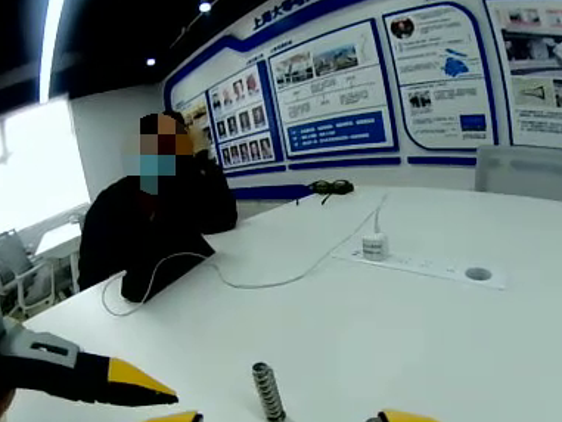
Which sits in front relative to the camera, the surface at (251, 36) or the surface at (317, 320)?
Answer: the surface at (317, 320)
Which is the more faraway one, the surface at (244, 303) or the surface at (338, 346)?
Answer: the surface at (244, 303)
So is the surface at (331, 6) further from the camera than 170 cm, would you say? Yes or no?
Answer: yes
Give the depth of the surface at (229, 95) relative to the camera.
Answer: 347.8 cm
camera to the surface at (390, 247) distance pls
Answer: 52.6 cm
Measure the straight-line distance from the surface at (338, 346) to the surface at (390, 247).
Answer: 28.3 cm
